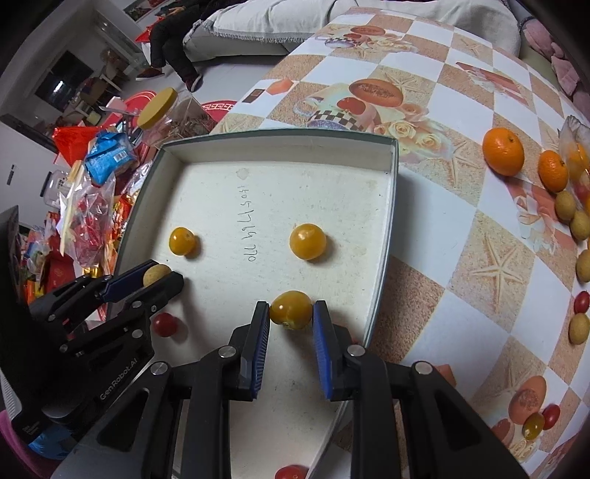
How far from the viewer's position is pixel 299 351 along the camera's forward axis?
13.1 cm

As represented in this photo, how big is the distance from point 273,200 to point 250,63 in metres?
1.60

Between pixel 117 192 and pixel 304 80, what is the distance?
0.51m

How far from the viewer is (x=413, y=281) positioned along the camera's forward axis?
0.12 metres

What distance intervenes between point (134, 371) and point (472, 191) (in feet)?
0.78

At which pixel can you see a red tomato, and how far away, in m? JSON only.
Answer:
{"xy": [164, 324], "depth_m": 0.148}

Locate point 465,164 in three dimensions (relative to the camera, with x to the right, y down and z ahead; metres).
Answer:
(0.134, -0.066, 0.123)

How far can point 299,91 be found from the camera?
0.616 ft

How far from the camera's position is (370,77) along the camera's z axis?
167mm

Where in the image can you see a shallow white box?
(387,206)

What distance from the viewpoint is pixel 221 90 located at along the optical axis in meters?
1.15

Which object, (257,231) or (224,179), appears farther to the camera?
(224,179)

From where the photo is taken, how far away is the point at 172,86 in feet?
4.85

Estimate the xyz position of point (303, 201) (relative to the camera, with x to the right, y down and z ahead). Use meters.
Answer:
(0.009, -0.034, 0.154)

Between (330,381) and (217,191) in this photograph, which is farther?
(217,191)

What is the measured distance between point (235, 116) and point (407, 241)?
0.21 m

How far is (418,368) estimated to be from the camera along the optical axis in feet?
0.20

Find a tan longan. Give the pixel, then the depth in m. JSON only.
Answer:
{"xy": [155, 275], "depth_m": 0.153}

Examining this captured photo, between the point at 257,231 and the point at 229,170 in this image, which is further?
the point at 229,170

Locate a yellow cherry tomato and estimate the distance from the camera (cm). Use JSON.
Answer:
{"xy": [290, 308], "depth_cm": 11.1}

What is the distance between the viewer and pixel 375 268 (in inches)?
5.13
